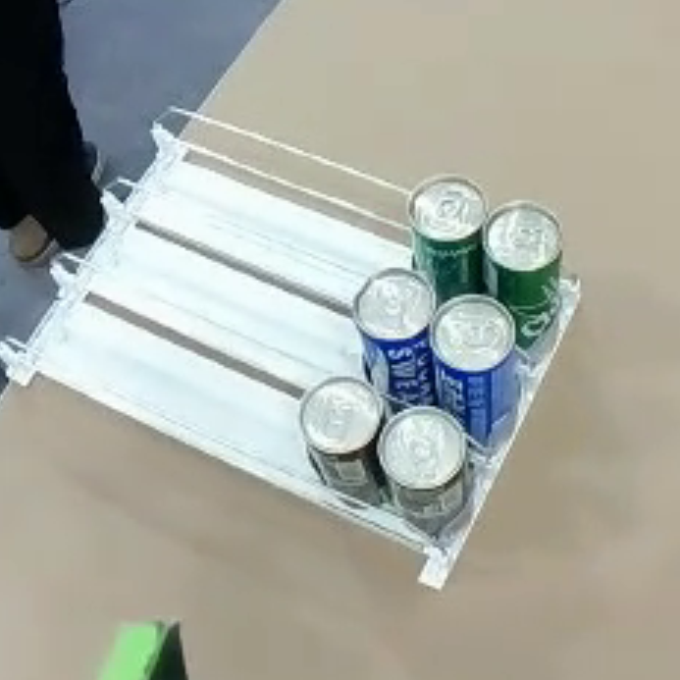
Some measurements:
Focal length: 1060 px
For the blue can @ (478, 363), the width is 5.0 centimetres.
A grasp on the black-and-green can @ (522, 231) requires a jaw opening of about 4.6 centimetres.
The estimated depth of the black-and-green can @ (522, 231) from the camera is 66.9 centimetres.
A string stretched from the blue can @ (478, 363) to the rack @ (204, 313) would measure 27.6 centimetres.
